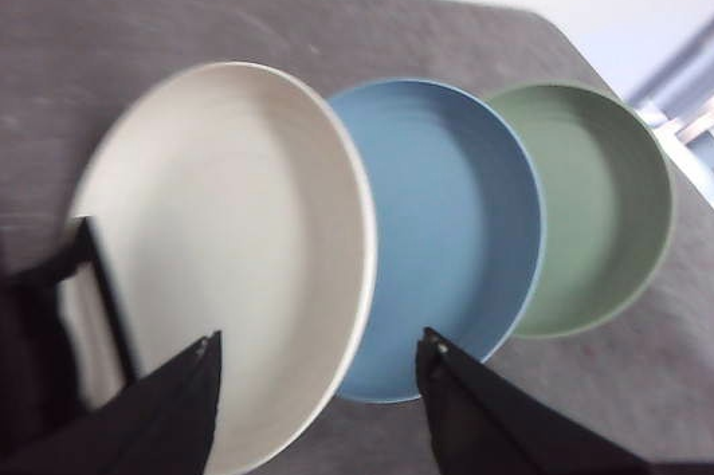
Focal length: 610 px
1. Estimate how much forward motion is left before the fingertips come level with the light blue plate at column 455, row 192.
9.7 inches
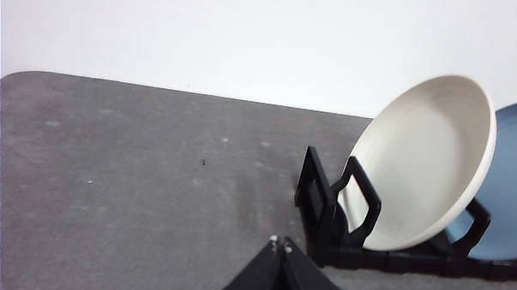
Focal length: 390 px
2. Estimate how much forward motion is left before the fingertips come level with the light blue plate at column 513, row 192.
11.4 inches
